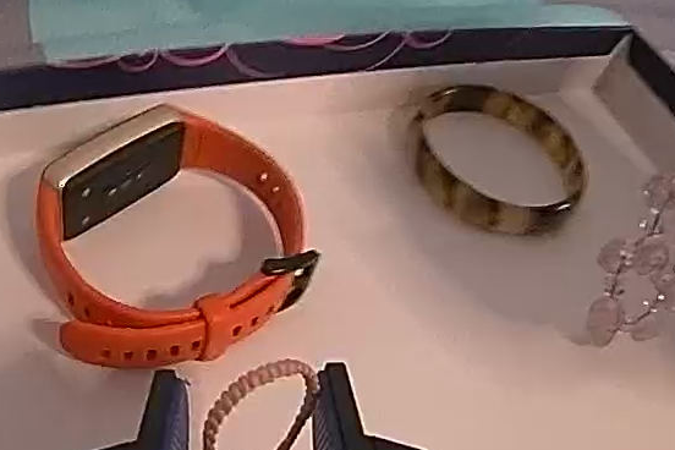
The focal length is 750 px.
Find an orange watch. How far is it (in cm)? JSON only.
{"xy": [113, 170], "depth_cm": 18.5}
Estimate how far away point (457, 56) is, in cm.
24.2
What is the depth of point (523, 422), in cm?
17.4
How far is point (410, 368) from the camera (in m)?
0.181
